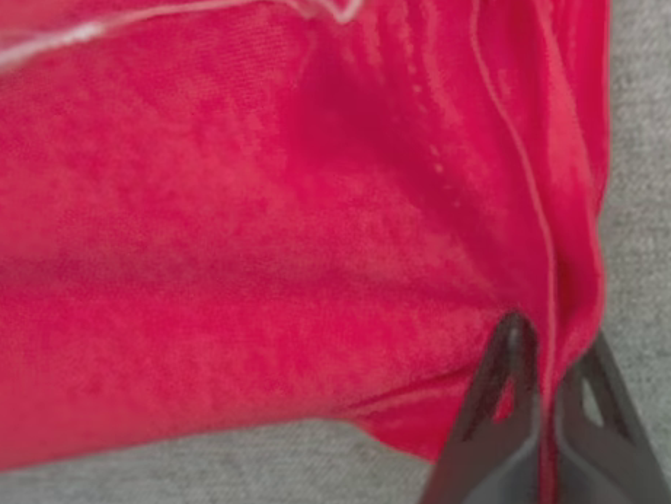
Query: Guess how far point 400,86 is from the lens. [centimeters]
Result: 9.9 centimeters
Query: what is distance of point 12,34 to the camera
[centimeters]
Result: 12.2 centimeters
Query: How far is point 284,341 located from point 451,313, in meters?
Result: 0.027 meters
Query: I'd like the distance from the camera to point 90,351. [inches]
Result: 5.0 inches
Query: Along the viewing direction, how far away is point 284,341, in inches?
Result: 4.5 inches
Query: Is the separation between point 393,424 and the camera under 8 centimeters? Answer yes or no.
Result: no
